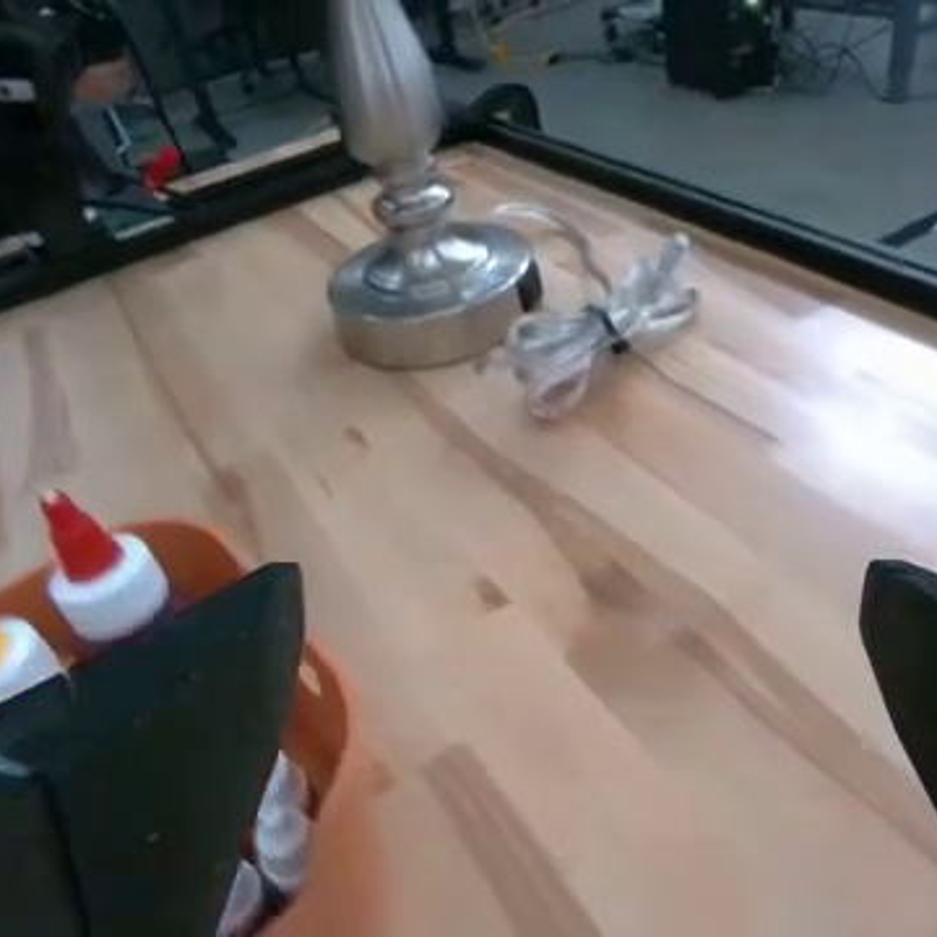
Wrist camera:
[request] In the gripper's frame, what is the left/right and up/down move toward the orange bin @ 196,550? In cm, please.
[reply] Move 11.6 cm to the left and 6.5 cm down.
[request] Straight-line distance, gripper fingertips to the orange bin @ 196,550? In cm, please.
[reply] I'd put it at 20.0 cm.
